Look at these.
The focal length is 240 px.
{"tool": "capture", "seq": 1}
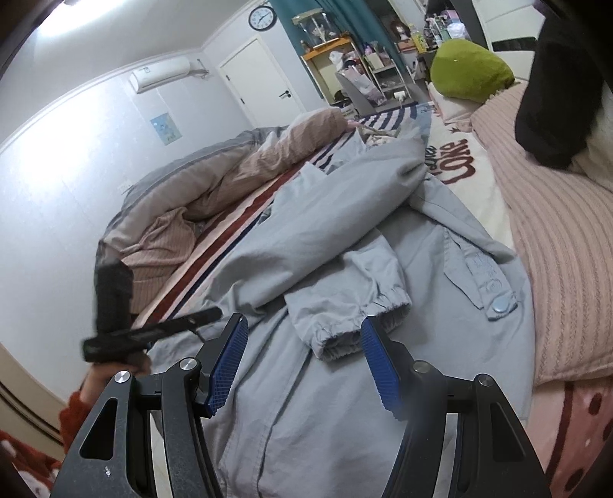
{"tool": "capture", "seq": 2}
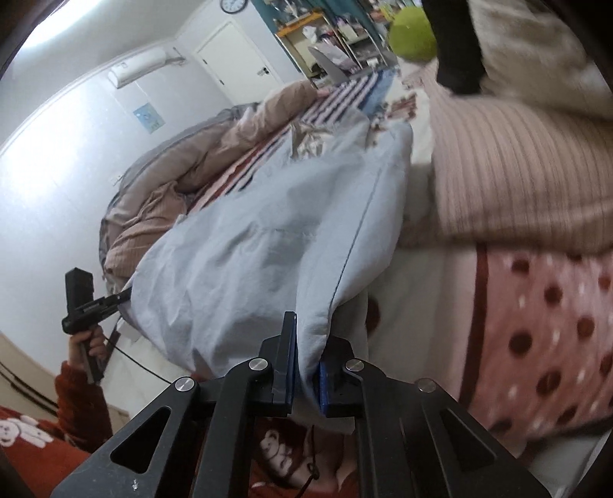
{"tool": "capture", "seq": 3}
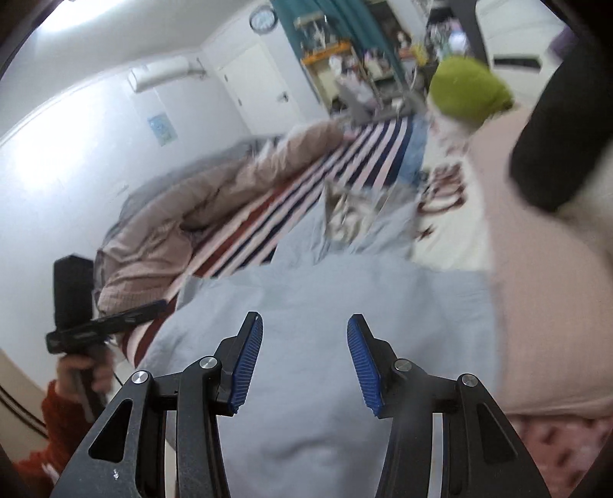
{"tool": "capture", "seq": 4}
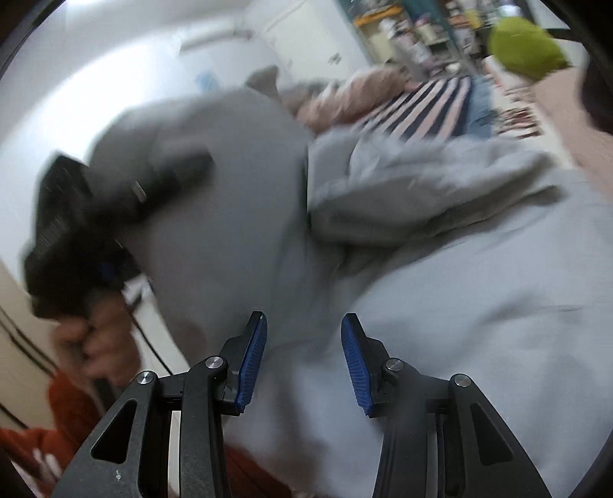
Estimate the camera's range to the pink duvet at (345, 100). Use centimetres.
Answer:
74.6 centimetres
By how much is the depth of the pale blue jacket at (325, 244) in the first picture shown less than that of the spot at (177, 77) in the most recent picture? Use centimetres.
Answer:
154.2 centimetres
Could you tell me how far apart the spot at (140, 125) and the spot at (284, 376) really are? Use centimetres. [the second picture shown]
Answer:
322.8 centimetres
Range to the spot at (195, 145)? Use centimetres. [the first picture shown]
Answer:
257.6 centimetres
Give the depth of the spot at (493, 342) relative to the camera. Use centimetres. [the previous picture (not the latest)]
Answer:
16.6 centimetres
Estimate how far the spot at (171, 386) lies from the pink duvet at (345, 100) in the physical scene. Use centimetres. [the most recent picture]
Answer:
97.2 centimetres
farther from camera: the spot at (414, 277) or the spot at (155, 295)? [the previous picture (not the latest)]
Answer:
the spot at (155, 295)
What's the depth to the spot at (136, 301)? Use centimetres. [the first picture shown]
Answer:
52.7 centimetres
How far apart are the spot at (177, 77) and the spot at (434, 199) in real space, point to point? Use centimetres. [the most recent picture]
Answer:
306.8 centimetres
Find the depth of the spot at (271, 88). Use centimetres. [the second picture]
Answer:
271.8 centimetres
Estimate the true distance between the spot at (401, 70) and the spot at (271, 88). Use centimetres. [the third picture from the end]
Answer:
285.8 centimetres
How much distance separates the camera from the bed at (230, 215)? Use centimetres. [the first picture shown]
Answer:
77.6 centimetres
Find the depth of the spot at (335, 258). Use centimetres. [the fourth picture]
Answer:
18.1 centimetres
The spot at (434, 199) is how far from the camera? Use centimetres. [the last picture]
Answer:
14.8 centimetres
